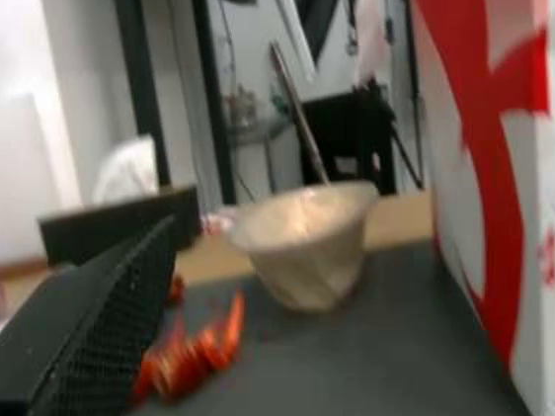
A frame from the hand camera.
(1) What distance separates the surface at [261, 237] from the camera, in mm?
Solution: approx. 541 mm
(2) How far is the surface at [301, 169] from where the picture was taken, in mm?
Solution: approx. 2907 mm
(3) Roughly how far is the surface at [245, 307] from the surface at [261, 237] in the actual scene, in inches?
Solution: approx. 2.5 in
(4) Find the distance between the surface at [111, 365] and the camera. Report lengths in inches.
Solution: approx. 3.7 in
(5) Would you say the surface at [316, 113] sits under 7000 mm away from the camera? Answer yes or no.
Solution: yes
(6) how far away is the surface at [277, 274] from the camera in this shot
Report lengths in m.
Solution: approx. 0.438 m
